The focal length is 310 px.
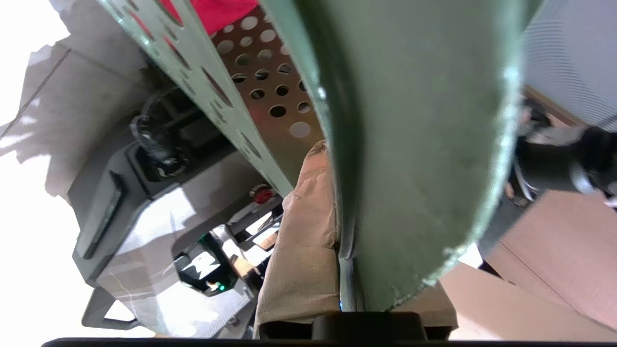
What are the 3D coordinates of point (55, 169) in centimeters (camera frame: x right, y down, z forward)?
(-38.5, -1.0, 47.5)

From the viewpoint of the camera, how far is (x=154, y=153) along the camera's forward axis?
0.32m

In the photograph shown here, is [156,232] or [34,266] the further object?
[34,266]

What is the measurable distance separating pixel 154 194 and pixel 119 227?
5.9 cm

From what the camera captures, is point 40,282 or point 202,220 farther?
point 40,282

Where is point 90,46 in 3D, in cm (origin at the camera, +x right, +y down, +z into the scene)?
(-28.7, -17.1, 41.1)

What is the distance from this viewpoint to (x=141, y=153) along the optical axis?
0.35m

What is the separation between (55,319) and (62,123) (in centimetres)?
46.2

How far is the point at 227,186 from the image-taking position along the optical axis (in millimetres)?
403

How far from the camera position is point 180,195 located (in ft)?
1.16

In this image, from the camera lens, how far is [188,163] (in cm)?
34.8

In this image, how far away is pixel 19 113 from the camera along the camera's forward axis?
401mm

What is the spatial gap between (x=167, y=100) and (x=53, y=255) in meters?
0.44

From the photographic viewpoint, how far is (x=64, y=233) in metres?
0.56

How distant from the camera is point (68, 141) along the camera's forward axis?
0.46 m

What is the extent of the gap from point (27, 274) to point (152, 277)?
1.058ft

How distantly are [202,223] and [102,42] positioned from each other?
0.28m

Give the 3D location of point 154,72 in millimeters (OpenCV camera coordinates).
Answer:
(-242, -164, 492)

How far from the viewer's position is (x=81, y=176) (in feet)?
1.65

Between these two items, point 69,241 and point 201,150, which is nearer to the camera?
point 201,150

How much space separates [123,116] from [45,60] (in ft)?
0.42
